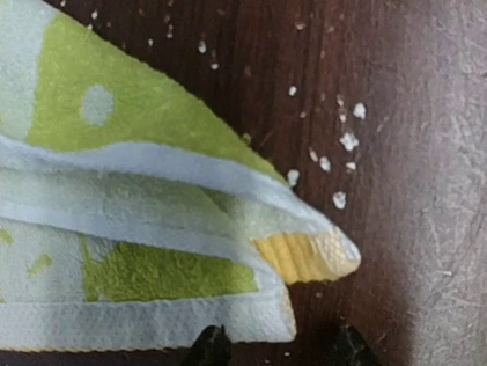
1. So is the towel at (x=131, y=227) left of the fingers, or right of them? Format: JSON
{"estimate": "left"}
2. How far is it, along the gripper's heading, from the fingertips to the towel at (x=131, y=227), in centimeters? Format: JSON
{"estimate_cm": 1.3}
